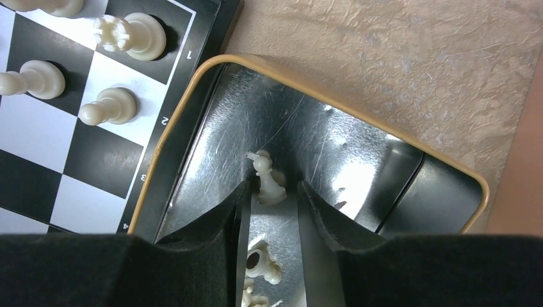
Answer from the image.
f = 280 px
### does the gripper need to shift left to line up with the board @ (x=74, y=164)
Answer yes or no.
yes

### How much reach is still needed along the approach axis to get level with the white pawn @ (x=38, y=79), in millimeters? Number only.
13

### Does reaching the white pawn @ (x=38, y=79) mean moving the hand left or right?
left

